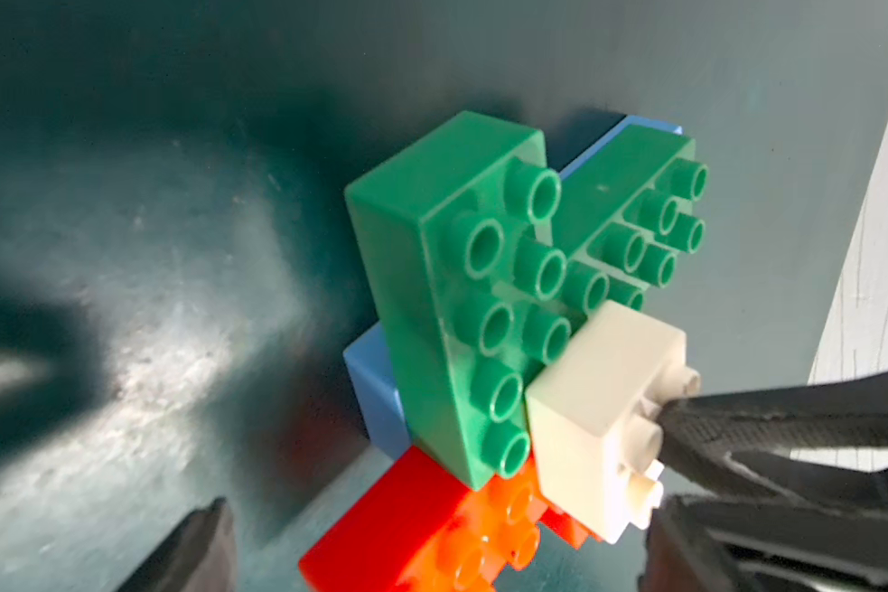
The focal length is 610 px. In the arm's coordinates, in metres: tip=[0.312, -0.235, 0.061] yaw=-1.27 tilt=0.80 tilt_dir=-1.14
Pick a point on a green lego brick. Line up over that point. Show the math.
Green lego brick: at (453, 207)
Spot straight below the gripper: (277, 405)
Gap right in the image: about 0.015 m
Gap up in the image: about 0.047 m
Image right, in the arm's axes = (cos(yaw), sin(yaw)) = (cos(-1.27), sin(-1.27)) = (0.296, -0.955)
Image up, in the arm's axes = (-sin(yaw), cos(yaw)) = (0.955, 0.296)
Move = gap right * image right + gap up * image up = 0.015 * (0.296, -0.955) + 0.047 * (0.955, 0.296) = (0.049, 0.000) m
Target = tip + move = (0.312, -0.235) + (0.049, 0.000) = (0.361, -0.235) m
Length of the move = sqrt(0.049^2 + 0.000^2) = 0.049 m
Lined up before the move (within 0.02 m)? 0.049 >= 0.02, so no
